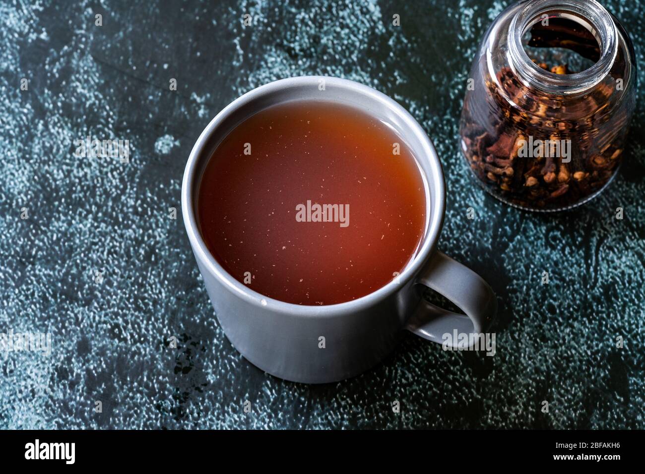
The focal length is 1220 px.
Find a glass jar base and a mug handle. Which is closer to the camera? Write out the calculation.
Glass jar base: pixel (537, 209), depth ≈ 49.8 cm
Mug handle: pixel (458, 295), depth ≈ 41.0 cm
Depths: 41.0 < 49.8
Answer: mug handle
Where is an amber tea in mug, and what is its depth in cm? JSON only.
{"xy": [313, 203], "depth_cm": 42.5}
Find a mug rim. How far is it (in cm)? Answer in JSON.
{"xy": [303, 308], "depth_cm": 39.9}
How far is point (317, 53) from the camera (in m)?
0.53
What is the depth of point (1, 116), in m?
0.51
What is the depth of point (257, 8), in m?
0.53
